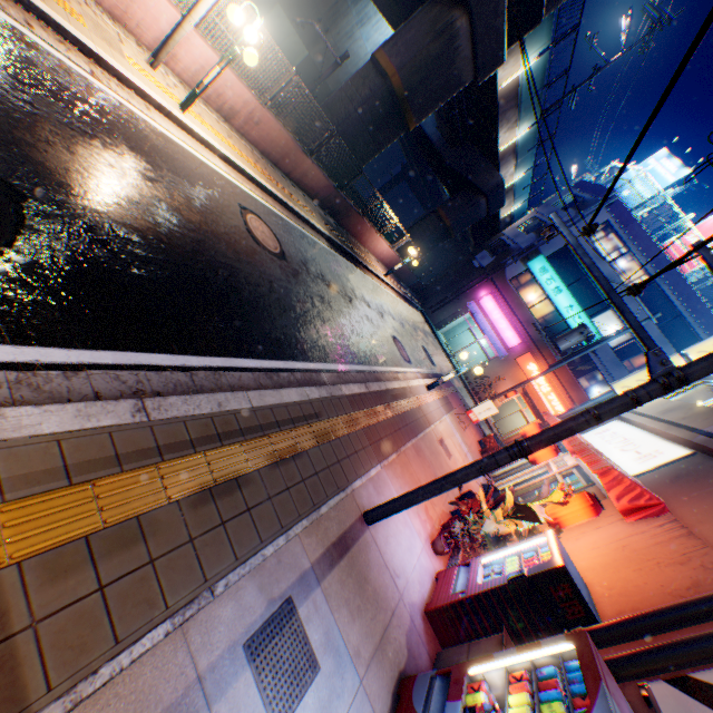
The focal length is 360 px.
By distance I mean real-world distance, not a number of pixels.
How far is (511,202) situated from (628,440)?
24325 mm

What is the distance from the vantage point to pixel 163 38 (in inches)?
299

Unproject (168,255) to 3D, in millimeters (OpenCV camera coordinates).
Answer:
(-2583, -1388, 4906)

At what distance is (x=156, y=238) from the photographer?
4.87m

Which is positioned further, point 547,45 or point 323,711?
point 547,45

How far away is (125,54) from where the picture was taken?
6.68m

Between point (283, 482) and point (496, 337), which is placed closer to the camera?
point (283, 482)

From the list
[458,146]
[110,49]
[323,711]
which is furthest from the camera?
[458,146]

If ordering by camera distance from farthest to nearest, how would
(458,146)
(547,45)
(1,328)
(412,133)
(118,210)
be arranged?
(412,133), (458,146), (547,45), (118,210), (1,328)

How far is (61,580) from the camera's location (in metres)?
2.07

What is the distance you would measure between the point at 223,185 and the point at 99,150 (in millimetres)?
3266

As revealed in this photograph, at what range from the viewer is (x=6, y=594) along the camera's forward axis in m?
1.86

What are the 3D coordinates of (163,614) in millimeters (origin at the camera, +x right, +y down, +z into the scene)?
(-1306, 1742, 2408)

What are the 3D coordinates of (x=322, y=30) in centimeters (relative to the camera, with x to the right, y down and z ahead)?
(-186, -1782, 1950)

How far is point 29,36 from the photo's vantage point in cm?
488

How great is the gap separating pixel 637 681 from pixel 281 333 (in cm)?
621

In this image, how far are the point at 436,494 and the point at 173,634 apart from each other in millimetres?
3330

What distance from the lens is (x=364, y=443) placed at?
649 centimetres

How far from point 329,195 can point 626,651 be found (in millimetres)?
14975

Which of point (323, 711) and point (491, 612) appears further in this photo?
point (491, 612)

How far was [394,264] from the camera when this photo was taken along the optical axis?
23.6 m

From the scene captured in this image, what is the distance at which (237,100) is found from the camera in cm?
947

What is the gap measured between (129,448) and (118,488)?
335 millimetres
